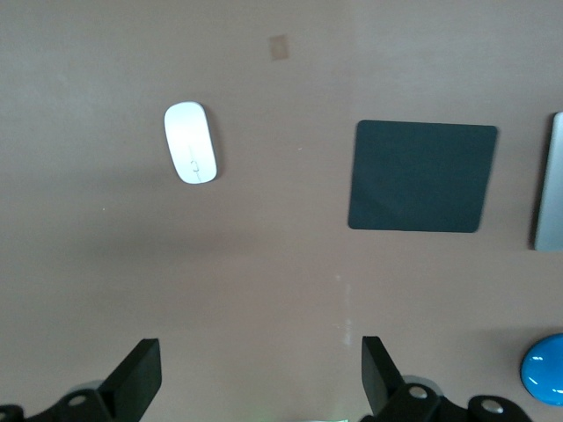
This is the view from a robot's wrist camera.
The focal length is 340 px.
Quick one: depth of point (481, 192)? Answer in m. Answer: 0.51
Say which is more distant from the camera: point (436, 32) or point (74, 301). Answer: point (74, 301)
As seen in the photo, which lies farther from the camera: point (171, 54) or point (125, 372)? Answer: point (171, 54)
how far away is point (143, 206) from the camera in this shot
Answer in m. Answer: 0.52
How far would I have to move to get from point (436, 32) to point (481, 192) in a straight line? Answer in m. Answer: 0.24
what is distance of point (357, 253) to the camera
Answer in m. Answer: 0.54
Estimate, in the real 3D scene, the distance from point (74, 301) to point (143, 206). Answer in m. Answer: 0.22
